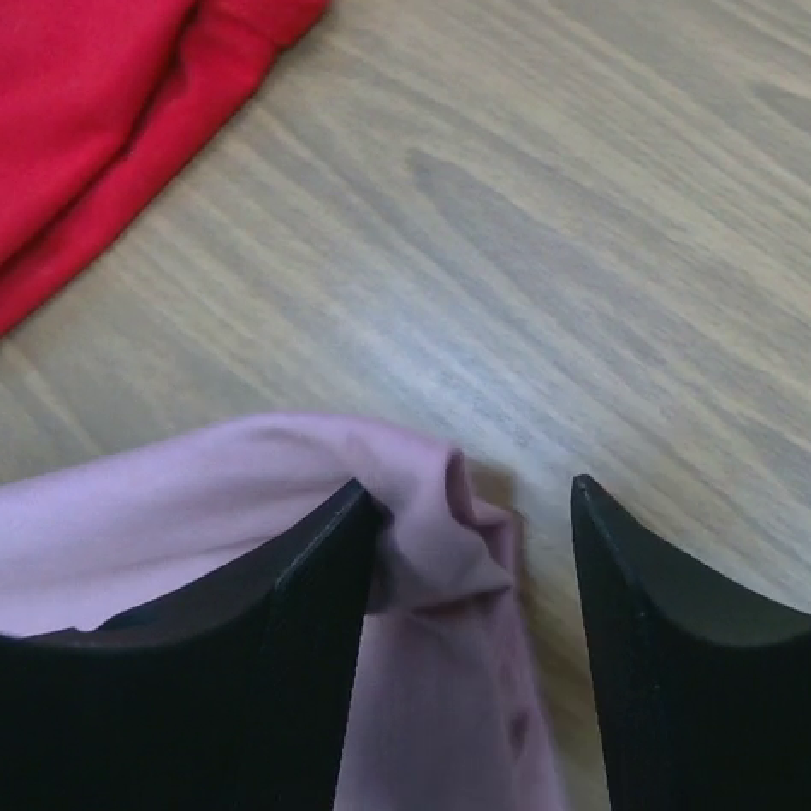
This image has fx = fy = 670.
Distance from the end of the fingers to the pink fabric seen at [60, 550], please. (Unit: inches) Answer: 4.1in
